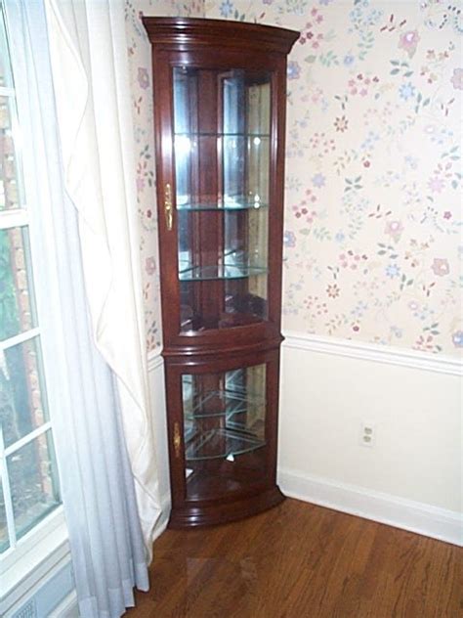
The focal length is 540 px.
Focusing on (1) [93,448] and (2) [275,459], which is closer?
(1) [93,448]

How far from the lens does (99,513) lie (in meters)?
1.66

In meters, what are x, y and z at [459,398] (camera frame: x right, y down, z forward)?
(0.87, 0.34, 2.06)

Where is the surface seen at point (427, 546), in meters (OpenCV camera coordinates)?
(0.79, 0.95, 2.18)

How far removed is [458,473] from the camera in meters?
2.12

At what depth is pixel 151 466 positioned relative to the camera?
1796 millimetres

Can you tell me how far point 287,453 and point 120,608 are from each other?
0.98 meters

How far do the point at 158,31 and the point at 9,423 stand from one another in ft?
4.34

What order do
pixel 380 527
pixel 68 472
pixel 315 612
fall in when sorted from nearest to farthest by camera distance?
pixel 68 472
pixel 315 612
pixel 380 527

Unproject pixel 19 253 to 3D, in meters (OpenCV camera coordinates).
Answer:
(-0.61, -0.16, 1.56)

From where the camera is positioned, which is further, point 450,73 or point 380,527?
point 380,527

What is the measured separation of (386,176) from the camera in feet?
6.58

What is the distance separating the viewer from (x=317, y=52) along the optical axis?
202 cm

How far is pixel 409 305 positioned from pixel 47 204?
4.47 ft

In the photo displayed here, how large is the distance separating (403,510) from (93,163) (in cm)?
184

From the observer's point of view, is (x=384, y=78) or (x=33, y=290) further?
(x=384, y=78)

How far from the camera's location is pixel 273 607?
1.88 metres

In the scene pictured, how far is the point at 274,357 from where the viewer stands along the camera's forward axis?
7.48 ft

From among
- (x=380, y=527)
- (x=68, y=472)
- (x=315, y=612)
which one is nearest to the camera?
(x=68, y=472)

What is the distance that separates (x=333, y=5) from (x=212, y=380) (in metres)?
1.50

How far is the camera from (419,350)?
209cm

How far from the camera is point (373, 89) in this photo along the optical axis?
76.9 inches

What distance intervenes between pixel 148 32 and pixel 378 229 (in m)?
1.07
